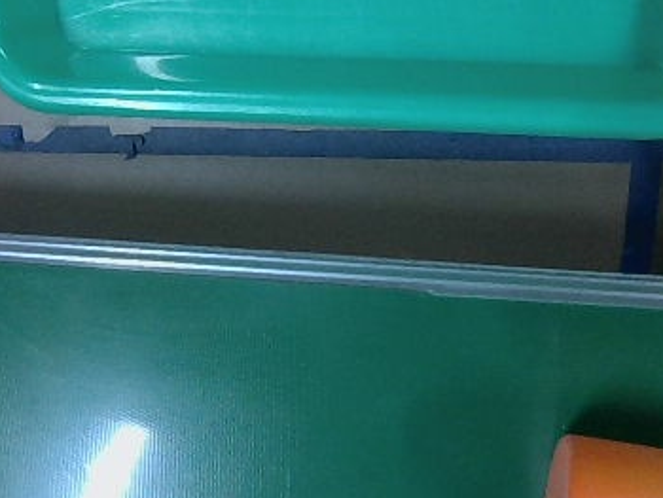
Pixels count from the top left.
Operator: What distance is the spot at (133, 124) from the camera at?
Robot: 12.6 in.
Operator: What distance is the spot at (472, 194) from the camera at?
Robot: 12.1 in.
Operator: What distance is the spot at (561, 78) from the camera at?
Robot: 11.2 in.
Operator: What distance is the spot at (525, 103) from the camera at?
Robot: 10.9 in.
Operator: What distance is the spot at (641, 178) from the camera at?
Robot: 11.7 in.
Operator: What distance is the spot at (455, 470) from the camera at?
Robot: 10.1 in.
